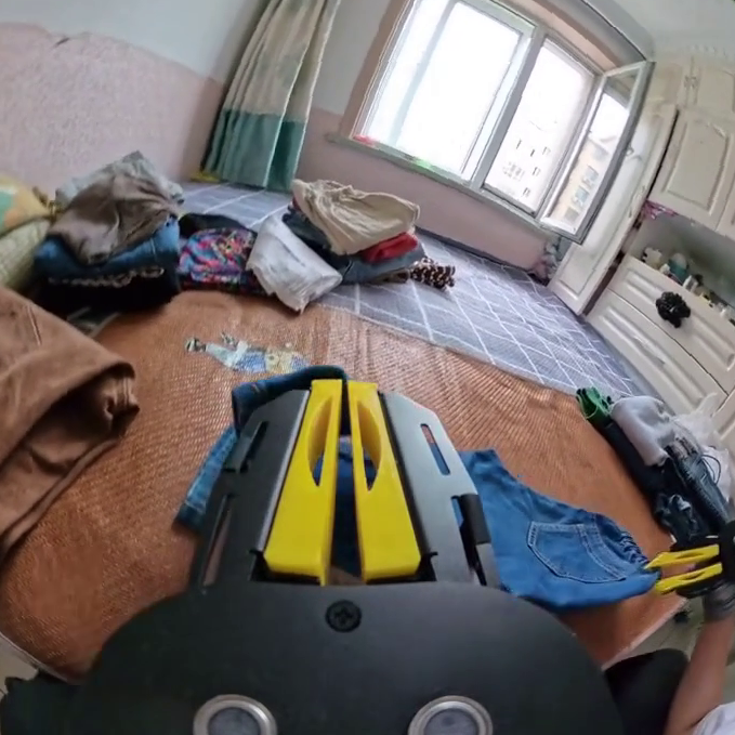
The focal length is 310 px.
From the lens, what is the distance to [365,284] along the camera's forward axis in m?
1.460

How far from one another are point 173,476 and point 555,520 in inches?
34.45

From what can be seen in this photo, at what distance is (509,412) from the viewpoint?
1.061m

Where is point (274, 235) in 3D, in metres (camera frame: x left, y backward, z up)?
(0.363, -1.114, 0.527)

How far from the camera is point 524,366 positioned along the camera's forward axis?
4.919 feet

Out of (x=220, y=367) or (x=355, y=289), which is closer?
(x=220, y=367)

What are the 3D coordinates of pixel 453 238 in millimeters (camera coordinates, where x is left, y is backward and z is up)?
(-1066, -3517, 1585)

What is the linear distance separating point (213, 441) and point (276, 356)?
1.091 ft

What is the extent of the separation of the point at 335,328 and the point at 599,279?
10.810 ft

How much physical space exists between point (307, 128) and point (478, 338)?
2939mm

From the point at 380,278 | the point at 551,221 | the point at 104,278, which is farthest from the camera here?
the point at 551,221

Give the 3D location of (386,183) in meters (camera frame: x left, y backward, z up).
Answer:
(-0.242, -3.079, 2.060)

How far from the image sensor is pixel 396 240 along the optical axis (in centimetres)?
140.8

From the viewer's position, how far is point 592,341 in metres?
2.670

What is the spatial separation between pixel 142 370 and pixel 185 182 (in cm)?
269.6

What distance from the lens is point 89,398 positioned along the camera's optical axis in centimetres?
39.4

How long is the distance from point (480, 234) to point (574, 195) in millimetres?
1509

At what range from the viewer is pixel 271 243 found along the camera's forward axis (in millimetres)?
1079

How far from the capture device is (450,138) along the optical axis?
3304mm

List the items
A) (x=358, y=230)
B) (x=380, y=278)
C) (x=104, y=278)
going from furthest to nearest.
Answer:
(x=380, y=278) → (x=358, y=230) → (x=104, y=278)

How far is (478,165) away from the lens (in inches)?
134.16

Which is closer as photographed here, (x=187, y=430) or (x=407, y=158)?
(x=187, y=430)
